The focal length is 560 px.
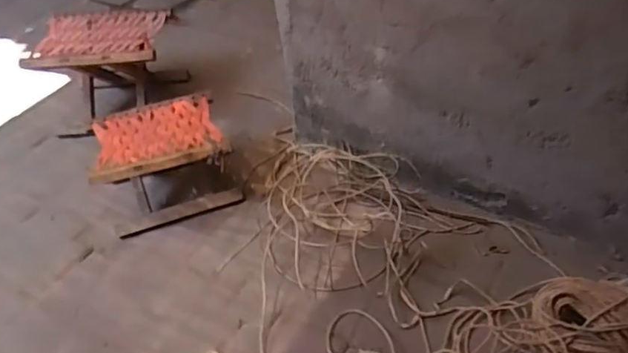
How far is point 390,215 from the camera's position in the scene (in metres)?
1.164

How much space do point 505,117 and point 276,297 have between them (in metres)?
0.597

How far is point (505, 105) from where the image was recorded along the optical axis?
1098 millimetres

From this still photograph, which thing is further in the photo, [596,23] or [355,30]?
[355,30]

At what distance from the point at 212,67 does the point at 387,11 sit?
35.47 inches

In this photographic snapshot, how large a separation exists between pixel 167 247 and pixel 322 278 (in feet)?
1.197

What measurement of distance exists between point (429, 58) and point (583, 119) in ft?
1.040

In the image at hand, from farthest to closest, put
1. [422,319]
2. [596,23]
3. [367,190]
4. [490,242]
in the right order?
1. [367,190]
2. [490,242]
3. [422,319]
4. [596,23]

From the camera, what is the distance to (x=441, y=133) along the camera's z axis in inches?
48.62

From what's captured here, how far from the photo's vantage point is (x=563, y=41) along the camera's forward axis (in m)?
0.935

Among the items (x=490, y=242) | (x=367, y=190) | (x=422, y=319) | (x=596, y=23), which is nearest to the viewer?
(x=596, y=23)

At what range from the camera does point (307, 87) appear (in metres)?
1.346

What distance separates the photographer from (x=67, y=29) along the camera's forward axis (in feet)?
5.287

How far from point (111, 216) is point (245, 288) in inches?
15.97

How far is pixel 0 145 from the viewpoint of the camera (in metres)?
1.626

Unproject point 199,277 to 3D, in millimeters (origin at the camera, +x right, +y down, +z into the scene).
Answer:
(-238, 214, 1229)

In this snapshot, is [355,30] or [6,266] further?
[6,266]

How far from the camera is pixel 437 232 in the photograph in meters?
1.261

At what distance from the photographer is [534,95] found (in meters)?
1.042

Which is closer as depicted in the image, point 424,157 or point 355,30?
point 355,30

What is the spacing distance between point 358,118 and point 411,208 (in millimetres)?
247

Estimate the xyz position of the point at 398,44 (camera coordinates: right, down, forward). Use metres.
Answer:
(0.173, -0.266, 1.127)

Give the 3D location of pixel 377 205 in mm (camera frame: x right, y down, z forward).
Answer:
(155, 70, 1350)
